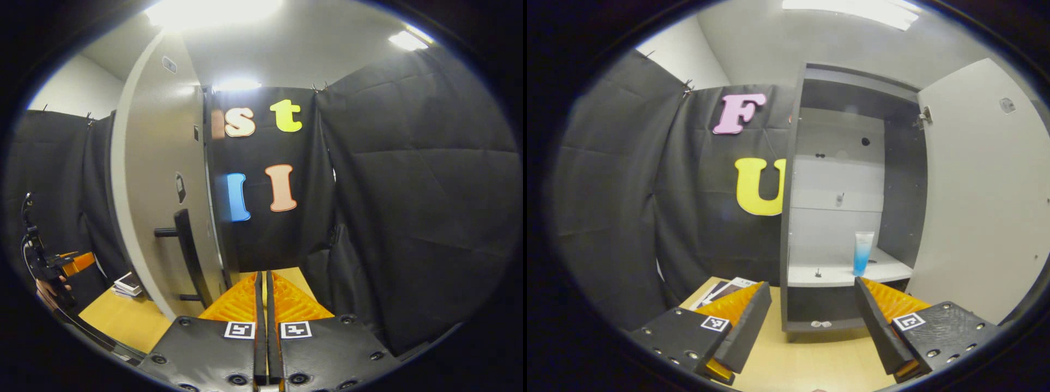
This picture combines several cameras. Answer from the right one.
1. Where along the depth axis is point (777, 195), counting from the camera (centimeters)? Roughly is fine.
92
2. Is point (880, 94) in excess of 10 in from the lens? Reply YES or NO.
YES
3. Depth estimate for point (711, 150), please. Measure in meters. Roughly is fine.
0.94
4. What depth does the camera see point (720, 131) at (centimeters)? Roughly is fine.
97
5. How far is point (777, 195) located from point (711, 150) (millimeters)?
509
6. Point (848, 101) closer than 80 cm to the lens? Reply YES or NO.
YES
